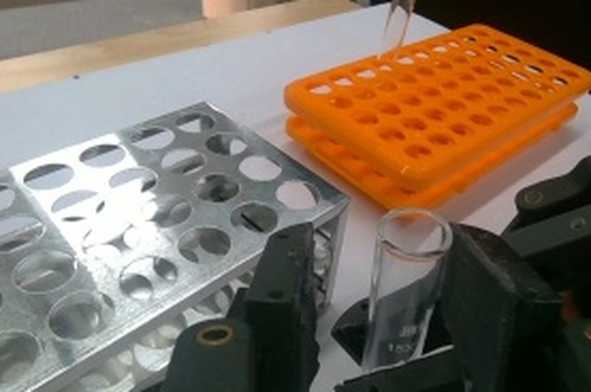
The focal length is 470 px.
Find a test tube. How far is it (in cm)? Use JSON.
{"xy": [412, 229], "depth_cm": 9.8}
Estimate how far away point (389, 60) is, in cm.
35.2
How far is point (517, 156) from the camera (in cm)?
37.2
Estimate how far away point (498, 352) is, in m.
0.074
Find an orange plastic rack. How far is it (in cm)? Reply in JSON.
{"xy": [412, 118], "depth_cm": 30.1}
